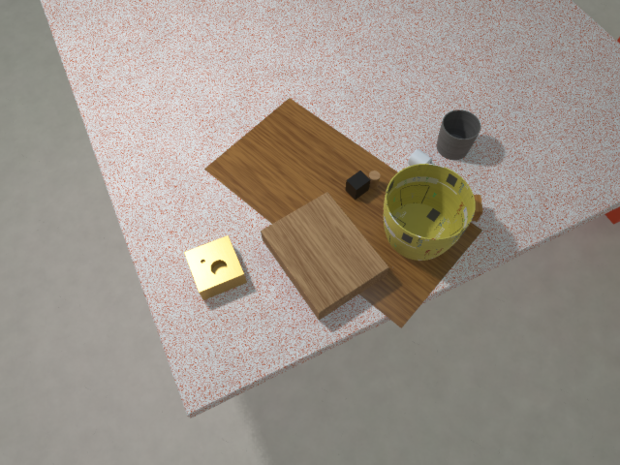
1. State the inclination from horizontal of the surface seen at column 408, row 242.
86°
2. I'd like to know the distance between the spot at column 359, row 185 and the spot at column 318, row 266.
0.179 meters
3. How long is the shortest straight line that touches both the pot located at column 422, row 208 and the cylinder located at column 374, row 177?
0.049 meters
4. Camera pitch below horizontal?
62°
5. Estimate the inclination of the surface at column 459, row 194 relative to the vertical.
4°
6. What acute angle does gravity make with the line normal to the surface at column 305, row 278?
0°
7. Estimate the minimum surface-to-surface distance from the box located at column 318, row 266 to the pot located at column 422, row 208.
0.034 meters
